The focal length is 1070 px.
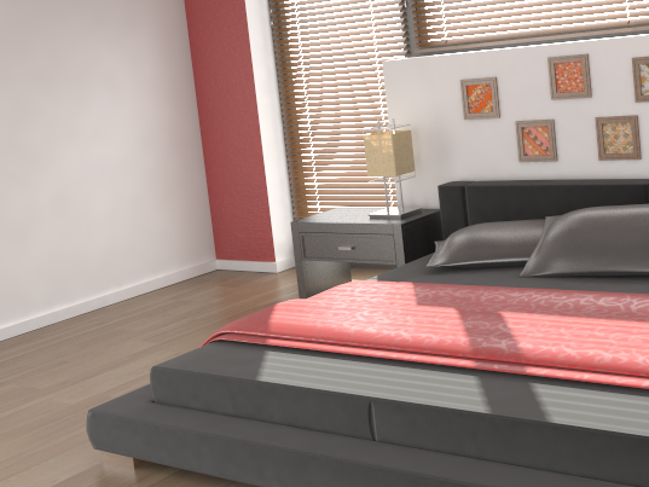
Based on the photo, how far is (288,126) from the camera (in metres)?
6.46

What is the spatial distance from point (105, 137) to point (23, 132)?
1.82 ft

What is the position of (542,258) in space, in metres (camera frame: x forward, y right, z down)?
(4.30, 0.87, 0.06)

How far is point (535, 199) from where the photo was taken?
16.3ft

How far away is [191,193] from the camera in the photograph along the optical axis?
659cm

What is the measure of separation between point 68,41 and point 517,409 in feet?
12.6

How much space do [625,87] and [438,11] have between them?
4.02 ft

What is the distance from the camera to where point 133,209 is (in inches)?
245

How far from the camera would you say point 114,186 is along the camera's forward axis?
20.1 ft

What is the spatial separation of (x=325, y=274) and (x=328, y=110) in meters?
1.04

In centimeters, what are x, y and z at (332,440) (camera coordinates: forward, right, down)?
(312, 2, 56)

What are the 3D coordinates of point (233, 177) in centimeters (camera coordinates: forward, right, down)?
(654, -55, -41)

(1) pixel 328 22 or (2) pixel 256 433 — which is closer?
(2) pixel 256 433

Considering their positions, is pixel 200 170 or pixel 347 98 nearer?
pixel 347 98

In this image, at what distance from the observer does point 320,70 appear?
20.5 ft

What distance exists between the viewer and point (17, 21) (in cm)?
556

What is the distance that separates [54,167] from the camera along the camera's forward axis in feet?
19.0

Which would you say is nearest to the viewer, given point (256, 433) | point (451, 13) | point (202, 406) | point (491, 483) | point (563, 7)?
point (491, 483)

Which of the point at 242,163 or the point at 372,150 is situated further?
the point at 242,163

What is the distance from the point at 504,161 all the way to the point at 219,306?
170 centimetres

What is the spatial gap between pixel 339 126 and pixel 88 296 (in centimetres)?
171

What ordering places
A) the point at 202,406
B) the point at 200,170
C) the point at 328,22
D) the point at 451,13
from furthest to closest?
the point at 200,170
the point at 328,22
the point at 451,13
the point at 202,406

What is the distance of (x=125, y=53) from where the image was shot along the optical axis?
6.14 meters
